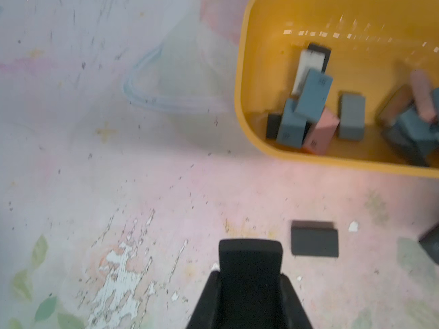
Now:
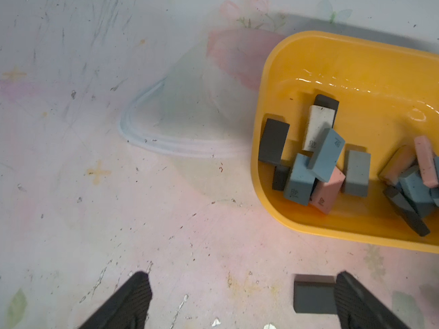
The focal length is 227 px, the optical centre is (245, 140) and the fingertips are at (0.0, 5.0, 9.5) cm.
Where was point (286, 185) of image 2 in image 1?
[279, 131]
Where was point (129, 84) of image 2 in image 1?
[130, 52]
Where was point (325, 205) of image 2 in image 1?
[318, 147]
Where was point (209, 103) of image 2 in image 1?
[203, 63]
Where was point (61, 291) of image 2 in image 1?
[75, 237]
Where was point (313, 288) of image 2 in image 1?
[310, 231]
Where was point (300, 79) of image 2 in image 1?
[290, 31]
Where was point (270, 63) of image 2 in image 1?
[249, 8]
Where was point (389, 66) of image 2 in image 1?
[376, 1]
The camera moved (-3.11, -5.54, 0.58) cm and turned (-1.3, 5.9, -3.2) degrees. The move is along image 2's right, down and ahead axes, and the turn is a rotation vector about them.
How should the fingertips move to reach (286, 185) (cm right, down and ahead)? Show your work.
Match in image 1: (279, 131)
Lens distortion: small
Corrected for the turn = (279, 131) rotated by (1.3, -5.9, 3.2) degrees = (256, 127)
Shift in y = 127 − 185 = -58 px
Pixels from centre = 127 − 140 = -13 px
Depth = (focal length × move down − pixels from centre × move ahead) ÷ shift = (227 × (-5.54) − (-13) × 0.58) ÷ (-58) = (-1257.58 − (-7.54)) ÷ (-58) = -1250.04 ÷ (-58) = 21.6 cm
Right of the camera ≈ 4.0 cm
Down from the camera ≈ 4.0 cm
From the fingertips = (right, down, depth) − fingertips = (4.0, 4.0, 21.6) − (0.0, 5.0, 9.5) = (4.0, -1.0, 12.1) cm
Between the fingers? no
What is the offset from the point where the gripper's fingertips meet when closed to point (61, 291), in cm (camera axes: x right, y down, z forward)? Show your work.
Match in image 1: (75, 237)
Lens distortion: small
Corrected for the turn = (75, 237) rotated by (1.3, -5.9, 3.2) degrees = (32, 228)
Shift in y = 228 − 291 = -63 px
Pixels from centre = 228 − 140 = 88 px
Depth = (focal length × move down − pixels from centre × move ahead) ÷ shift = (227 × (-5.54) − 88 × 0.58) ÷ (-63) = (-1257.58 − 51.04) ÷ (-63) = -1308.62 ÷ (-63) = 20.8 cm
Right of the camera ≈ -17.0 cm
Down from the camera ≈ 13.0 cm
From the fingertips = (right, down, depth) − fingertips = (-17.0, 13.0, 20.8) − (0.0, 5.0, 9.5) = (-17.0, 8.0, 11.3) cm
Between the fingers? no
